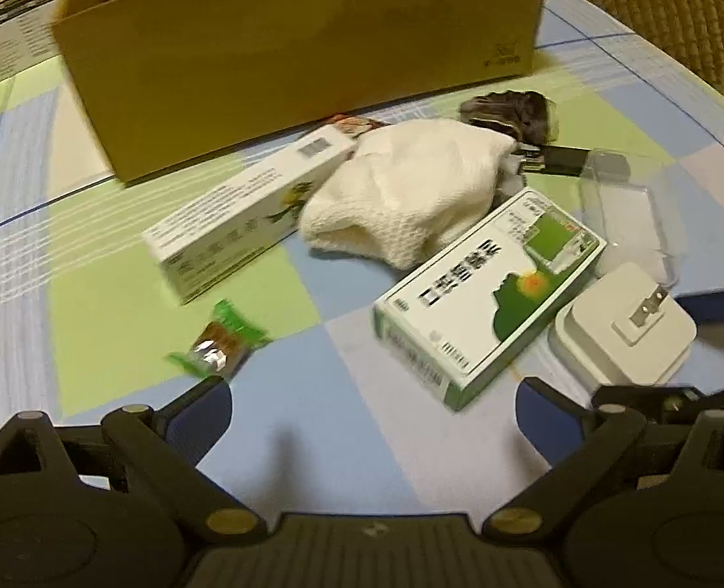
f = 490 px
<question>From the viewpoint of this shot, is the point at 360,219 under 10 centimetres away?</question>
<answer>no</answer>
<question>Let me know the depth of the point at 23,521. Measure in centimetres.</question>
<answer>5.2 centimetres</answer>
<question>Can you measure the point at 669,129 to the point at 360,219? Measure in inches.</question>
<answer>11.9 inches</answer>
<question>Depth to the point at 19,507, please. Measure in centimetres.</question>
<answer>5.4 centimetres</answer>
